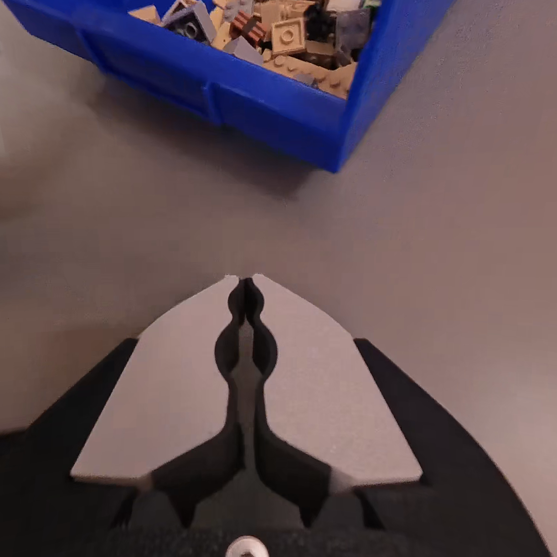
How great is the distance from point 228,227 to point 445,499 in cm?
15.3

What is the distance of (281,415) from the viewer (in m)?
0.073

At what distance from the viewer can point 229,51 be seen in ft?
0.612

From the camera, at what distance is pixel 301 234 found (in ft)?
0.605

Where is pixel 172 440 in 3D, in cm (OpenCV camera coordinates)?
(-2.0, 3.1, 6.6)

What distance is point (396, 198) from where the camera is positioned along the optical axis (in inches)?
7.33

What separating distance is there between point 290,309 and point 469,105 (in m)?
0.159

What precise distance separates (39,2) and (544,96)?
24.9 cm

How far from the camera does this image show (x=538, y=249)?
17.2 cm

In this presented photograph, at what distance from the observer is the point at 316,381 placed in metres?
0.082

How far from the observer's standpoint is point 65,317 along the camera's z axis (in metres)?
0.181

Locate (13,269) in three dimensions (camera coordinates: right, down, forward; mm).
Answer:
(-148, -5, 193)

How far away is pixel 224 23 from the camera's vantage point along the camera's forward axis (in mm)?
200

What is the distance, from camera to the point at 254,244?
18.5cm

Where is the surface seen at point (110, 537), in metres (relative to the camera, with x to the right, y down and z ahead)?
(-0.024, 0.037, 0.048)

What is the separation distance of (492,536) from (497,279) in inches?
5.29
